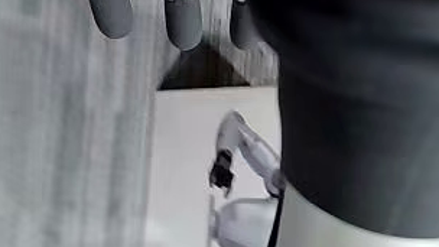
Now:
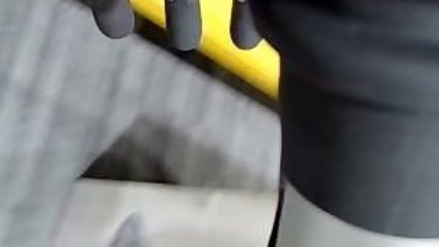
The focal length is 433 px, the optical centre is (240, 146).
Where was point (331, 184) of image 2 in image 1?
on the gripper
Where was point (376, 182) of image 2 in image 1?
on the gripper
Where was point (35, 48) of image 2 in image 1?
out of view
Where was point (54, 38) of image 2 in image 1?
out of view
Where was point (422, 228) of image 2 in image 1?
on the gripper
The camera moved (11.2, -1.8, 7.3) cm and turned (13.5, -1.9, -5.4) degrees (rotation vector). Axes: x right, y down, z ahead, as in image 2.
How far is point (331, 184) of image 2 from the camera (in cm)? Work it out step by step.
Same point in image 1: it moves with the camera, so can't triangulate
Depth by eye ~ 6.7 cm
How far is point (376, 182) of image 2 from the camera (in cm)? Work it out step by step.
Same point in image 1: it moves with the camera, so can't triangulate
Depth by eye ~ 6.3 cm
